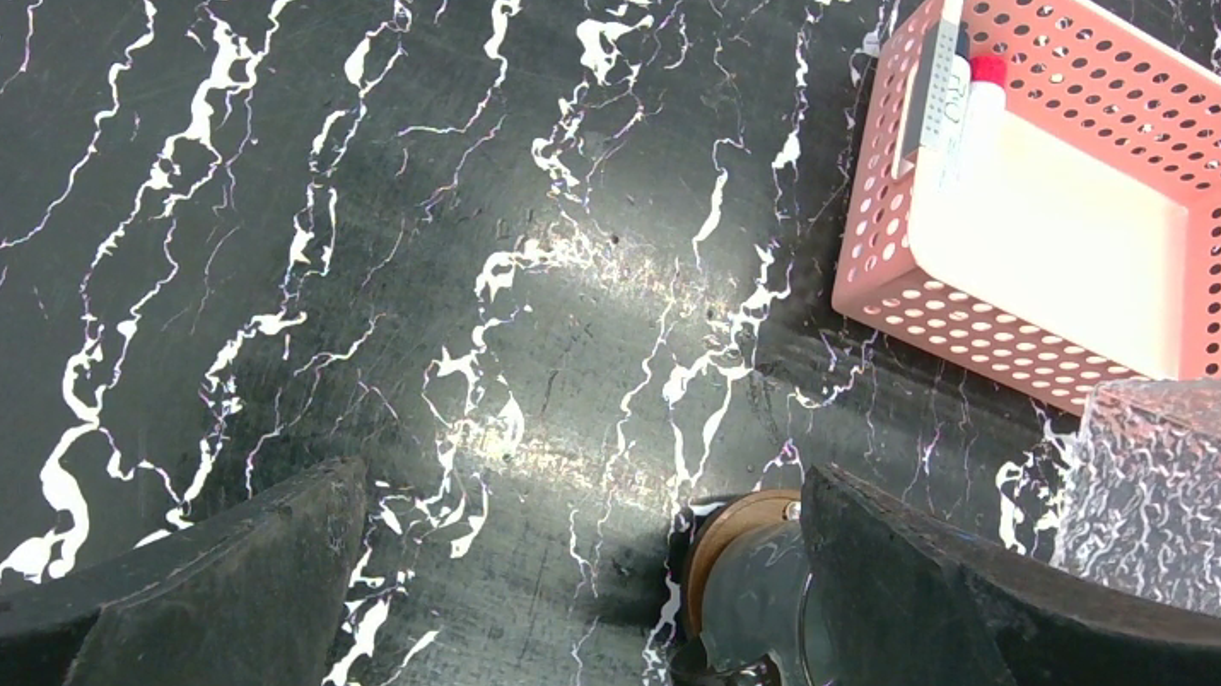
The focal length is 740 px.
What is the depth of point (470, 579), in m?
0.332
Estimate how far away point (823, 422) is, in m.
0.403
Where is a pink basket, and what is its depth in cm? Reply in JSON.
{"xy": [1074, 282], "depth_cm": 47.7}
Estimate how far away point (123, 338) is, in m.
0.308
